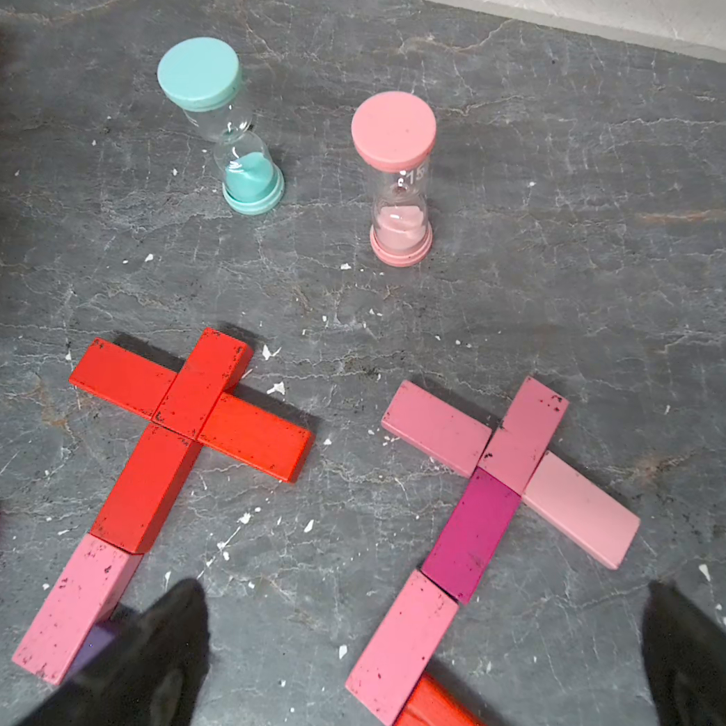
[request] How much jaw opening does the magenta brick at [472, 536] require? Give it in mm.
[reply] 29 millimetres
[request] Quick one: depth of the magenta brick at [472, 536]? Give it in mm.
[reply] 250 millimetres
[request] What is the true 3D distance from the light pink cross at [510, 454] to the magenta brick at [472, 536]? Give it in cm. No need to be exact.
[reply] 5 centimetres
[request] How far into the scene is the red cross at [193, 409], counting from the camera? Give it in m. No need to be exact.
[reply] 0.27 metres
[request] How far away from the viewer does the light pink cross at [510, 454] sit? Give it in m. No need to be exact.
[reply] 0.26 metres
